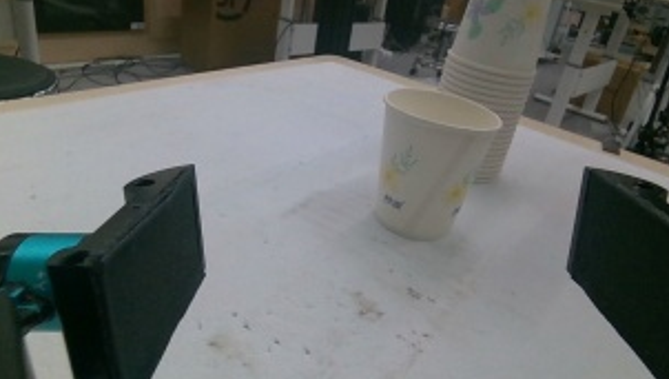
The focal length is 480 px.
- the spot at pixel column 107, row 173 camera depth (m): 0.323
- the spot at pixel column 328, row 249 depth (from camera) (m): 0.285
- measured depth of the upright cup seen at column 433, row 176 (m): 0.283
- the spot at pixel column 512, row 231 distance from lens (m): 0.340
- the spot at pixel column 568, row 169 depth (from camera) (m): 0.472
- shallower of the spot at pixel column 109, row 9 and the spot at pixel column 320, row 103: spot at pixel column 320, row 103
